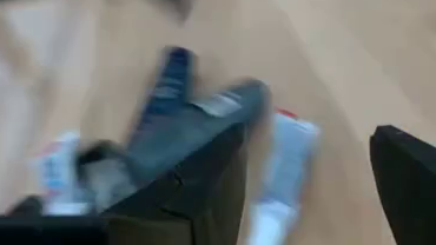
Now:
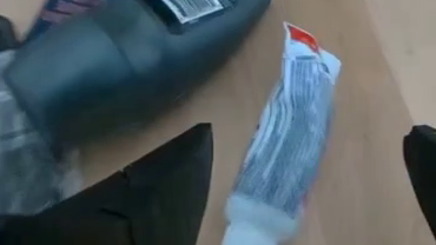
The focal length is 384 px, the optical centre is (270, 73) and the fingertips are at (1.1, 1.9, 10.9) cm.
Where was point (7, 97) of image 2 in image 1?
[123, 178]
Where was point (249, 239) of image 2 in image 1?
[267, 222]
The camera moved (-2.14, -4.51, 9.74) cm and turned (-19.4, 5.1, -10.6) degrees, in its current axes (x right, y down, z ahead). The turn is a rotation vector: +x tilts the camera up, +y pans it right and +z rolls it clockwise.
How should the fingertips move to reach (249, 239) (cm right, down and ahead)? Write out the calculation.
Same point in image 1: (267, 222)
Lens distortion: small
Corrected for the turn = (267, 222) rotated by (19.4, -5.1, 10.6) degrees = (220, 80)
Disparity in y = 80 - 239 = -159 px
Pixels from centre = 80 - 73 = 7 px
Depth = (focal length * move down - pixels from centre * move ahead) / disparity = (384 * (-4.51) - 7 * 9.74) / (-159) = (-1731.84 - 68.18) / (-159) = -1800.02 / (-159) = 11.3 cm
Right of the camera = (x - centre x) * depth / focal length = (249 - 270) * 11.3 / 384 = -0.6 cm
Down from the camera = (y - centre y) * depth / focal length = (239 - 73) * 11.3 / 384 = 4.9 cm
Offset = (right, down, depth) - fingertips = (-0.6, 4.9, 11.3) - (1.1, 1.9, 10.9) = (-1.7, 3.0, 0.4) cm
Between the fingers? no
